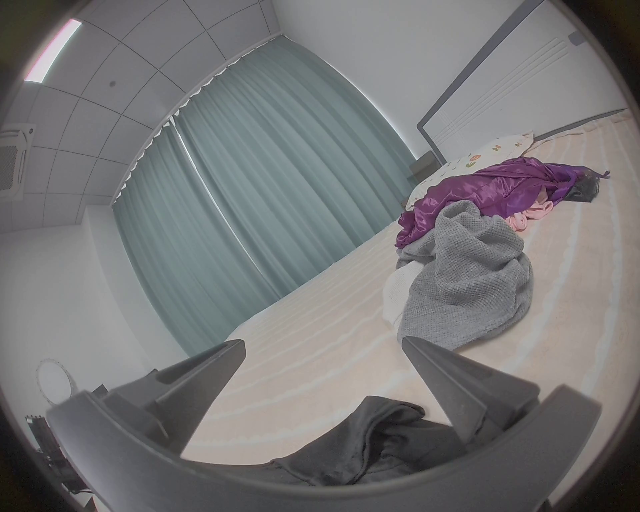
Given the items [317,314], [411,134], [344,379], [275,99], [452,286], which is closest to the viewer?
[452,286]

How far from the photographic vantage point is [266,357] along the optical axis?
42.4 cm

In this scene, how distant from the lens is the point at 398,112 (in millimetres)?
1029

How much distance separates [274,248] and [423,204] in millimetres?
1276

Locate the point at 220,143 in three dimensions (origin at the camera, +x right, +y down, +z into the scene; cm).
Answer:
(-93.7, -107.1, 131.6)

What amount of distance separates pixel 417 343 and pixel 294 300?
0.820 metres

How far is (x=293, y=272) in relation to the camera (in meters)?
1.435

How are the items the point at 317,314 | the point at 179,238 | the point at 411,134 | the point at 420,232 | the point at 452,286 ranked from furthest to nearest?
the point at 179,238 → the point at 411,134 → the point at 317,314 → the point at 420,232 → the point at 452,286

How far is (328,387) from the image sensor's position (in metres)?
0.209

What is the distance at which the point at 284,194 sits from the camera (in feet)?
4.438

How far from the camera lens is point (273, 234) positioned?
1.402 m

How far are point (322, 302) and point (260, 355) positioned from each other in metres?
0.258

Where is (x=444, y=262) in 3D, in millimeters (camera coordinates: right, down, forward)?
(134, 7, 161)

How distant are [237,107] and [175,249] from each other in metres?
1.572

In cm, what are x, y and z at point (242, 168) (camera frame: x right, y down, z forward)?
(-67.5, -77.0, 134.1)

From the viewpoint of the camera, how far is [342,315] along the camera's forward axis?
39.0 centimetres

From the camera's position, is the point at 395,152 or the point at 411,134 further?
the point at 395,152

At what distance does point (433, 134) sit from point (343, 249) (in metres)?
1.071

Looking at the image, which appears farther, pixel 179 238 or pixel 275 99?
pixel 179 238

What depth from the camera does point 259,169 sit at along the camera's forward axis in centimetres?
133.5

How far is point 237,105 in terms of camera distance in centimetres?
125.7

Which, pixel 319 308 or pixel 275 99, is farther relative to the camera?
pixel 275 99

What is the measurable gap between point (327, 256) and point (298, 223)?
35.9 cm
